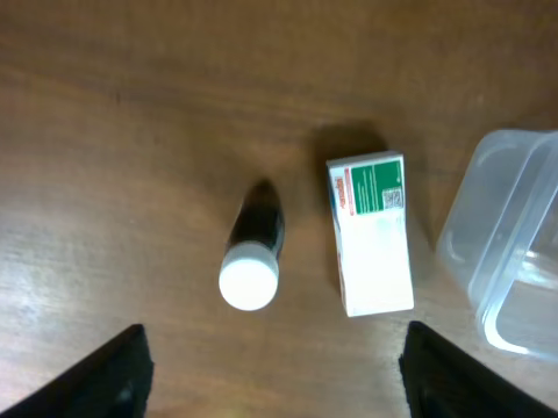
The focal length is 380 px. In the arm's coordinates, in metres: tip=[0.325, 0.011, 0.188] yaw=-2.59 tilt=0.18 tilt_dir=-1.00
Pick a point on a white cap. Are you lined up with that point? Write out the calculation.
White cap: at (249, 272)
Where the gripper would land: (281, 183)
Gap right in the picture ≈ -0.015 m
Gap up in the picture ≈ -0.022 m
Picture right, in the arm's axes = (cos(yaw), sin(yaw)) = (cos(-2.59), sin(-2.59)) = (-0.852, -0.524)
Picture up, in the arm's axes = (-sin(yaw), cos(yaw)) = (0.524, -0.852)
Move = gap right × picture right + gap up × picture up = -0.015 × (-0.852, -0.524) + (-0.022) × (0.524, -0.852) = (0.001, 0.027) m
New position = tip + move = (0.325, 0.011) + (0.001, 0.027) = (0.326, 0.038) m
Length of the move = √(0.001² + 0.027²) = 0.027 m
Lined up (within 0.02 m)? 0.027 ≥ 0.02, so no
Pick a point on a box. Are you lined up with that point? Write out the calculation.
Box: at (365, 175)
Where the gripper would land: (281, 183)
Gap right in the picture ≈ 0.058 m
Gap up in the picture ≈ 0.012 m
Picture right, in the arm's axes = (cos(yaw), sin(yaw)) = (cos(-2.59), sin(-2.59)) = (-0.852, -0.524)
Picture up, in the arm's axes = (-sin(yaw), cos(yaw)) = (0.524, -0.852)
Move = gap right × picture right + gap up × picture up = 0.058 × (-0.852, -0.524) + 0.012 × (0.524, -0.852) = (-0.043, -0.041) m
New position = tip + move = (0.325, 0.011) + (-0.043, -0.041) = (0.282, -0.030) m
Length of the move = √((-0.043)² + (-0.041)²) = 0.059 m
Lined up (within 0.02 m)? 0.059 ≥ 0.02, so no
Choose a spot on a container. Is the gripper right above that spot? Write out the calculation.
Container: at (543, 247)
Where the gripper would land: (281, 183)
Gap right in the picture ≈ 0.214 m
Gap up in the picture ≈ -0.052 m
Picture right, in the arm's axes = (cos(yaw), sin(yaw)) = (cos(-2.59), sin(-2.59)) = (-0.852, -0.524)
Picture up, in the arm's axes = (-sin(yaw), cos(yaw)) = (0.524, -0.852)
Move = gap right × picture right + gap up × picture up = 0.214 × (-0.852, -0.524) + (-0.052) × (0.524, -0.852) = (-0.210, -0.068) m
New position = tip + move = (0.325, 0.011) + (-0.210, -0.068) = (0.115, -0.057) m
Length of the move = √((-0.210)² + (-0.068)²) = 0.221 m
Lined up (within 0.02 m)? 0.221 ≥ 0.02, so no
